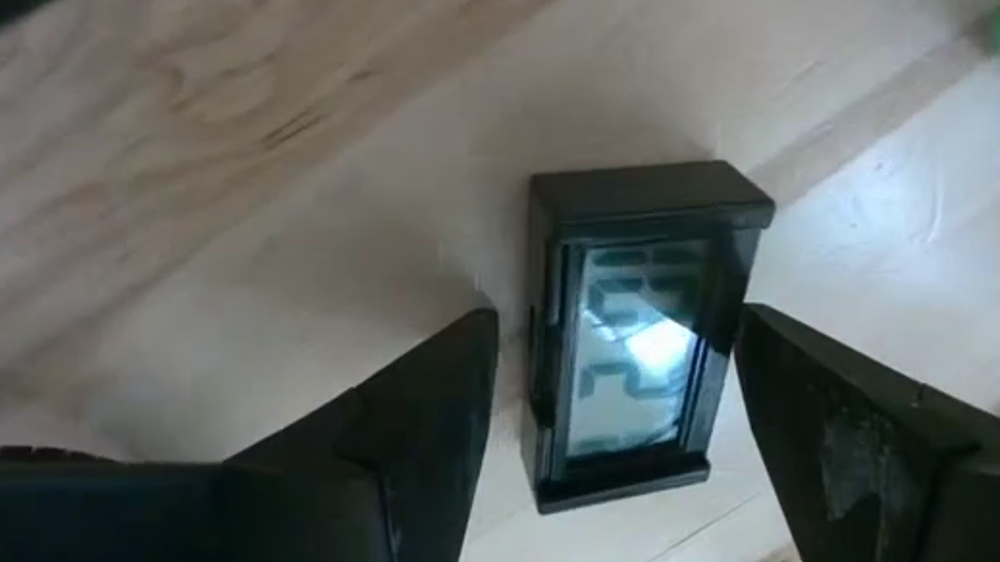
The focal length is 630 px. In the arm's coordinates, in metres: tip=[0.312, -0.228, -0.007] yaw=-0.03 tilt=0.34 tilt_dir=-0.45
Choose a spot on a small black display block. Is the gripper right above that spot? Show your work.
Small black display block: at (634, 333)
Going straight down, the gripper lands at: (622, 336)
Offset right in the image ≈ 0.000 m
Offset up in the image ≈ 0.006 m
Image right, in the arm's axes = (cos(yaw), sin(yaw)) = (cos(-0.03), sin(-0.03)) = (1.000, -0.030)
Image up, in the arm's axes = (-sin(yaw), cos(yaw)) = (0.030, 1.000)
Move = offset right × image right + offset up × image up = 0.000 × (1.000, -0.030) + 0.006 × (0.030, 1.000) = (0.000, 0.006) m
New position = tip + move = (0.312, -0.228) + (0.000, 0.006) = (0.312, -0.222) m
Distance to move = √(0.000² + 0.006²) = 0.006 m
Lined up (within 0.02 m)? 0.006 < 0.02, so yes
